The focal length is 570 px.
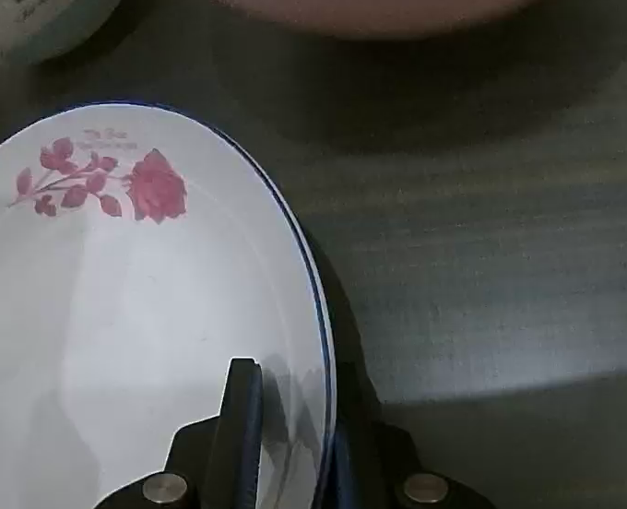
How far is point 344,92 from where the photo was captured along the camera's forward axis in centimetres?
16.0

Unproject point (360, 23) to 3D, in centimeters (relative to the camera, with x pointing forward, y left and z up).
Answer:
(12.0, -1.1, 5.1)

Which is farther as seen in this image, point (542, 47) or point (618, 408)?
point (542, 47)

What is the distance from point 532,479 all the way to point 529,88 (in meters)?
0.097

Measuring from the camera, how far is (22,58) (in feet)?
0.662

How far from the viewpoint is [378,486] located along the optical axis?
0.257 ft

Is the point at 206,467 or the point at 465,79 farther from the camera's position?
the point at 465,79

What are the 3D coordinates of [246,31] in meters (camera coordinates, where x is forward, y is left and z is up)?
(0.185, 0.023, 0.076)

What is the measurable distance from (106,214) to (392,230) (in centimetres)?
8.2

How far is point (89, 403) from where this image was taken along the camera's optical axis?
143 mm

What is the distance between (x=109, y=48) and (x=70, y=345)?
0.125m

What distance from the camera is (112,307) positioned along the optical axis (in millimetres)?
151

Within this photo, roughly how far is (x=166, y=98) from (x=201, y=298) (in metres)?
0.082

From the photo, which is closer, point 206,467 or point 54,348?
point 206,467

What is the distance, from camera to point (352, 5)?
11.1 centimetres

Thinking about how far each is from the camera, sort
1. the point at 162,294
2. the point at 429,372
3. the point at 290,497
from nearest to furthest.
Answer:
the point at 290,497 < the point at 429,372 < the point at 162,294

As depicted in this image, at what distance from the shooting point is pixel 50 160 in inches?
6.30

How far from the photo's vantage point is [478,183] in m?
0.137

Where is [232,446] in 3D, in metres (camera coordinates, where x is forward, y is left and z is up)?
(0.087, 0.013, -0.031)

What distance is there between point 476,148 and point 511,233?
0.082ft

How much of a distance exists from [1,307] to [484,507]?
15.2cm

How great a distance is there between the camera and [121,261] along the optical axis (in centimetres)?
15.4

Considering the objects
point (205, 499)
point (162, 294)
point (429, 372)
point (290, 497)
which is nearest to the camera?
point (205, 499)
